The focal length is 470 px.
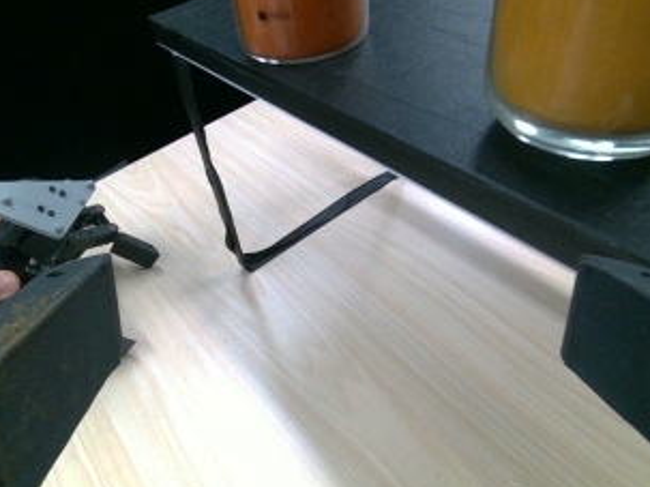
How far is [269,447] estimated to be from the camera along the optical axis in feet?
0.955

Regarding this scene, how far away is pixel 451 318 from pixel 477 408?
6.7 cm

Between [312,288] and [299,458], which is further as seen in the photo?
[312,288]

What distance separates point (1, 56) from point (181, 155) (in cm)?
25.5

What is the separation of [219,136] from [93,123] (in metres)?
0.225

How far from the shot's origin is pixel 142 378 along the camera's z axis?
33.5 cm

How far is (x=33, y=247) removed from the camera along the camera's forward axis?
0.313 m

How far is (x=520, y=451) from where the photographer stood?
274mm

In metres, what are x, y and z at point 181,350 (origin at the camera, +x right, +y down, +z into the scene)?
(-0.109, 0.081, 0.348)

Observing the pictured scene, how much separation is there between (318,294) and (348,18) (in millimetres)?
226

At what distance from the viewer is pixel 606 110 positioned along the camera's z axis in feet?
0.378

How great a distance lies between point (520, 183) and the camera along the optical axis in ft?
0.411

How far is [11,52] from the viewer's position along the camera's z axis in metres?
0.543

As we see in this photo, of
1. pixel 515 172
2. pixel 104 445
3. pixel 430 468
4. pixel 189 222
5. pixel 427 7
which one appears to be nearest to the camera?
pixel 515 172

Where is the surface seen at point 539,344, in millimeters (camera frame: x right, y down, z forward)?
(143, 67, 320)

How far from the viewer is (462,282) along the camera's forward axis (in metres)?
0.364

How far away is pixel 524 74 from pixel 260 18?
0.358 feet

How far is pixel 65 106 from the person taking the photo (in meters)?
0.610

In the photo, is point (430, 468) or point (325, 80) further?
point (430, 468)

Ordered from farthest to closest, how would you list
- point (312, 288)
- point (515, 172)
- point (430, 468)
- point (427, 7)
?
point (312, 288), point (430, 468), point (427, 7), point (515, 172)

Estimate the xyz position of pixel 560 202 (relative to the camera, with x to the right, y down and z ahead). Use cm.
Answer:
(5.8, -1.0, 11.8)

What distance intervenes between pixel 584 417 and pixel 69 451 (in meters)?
0.326

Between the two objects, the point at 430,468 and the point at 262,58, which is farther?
the point at 430,468
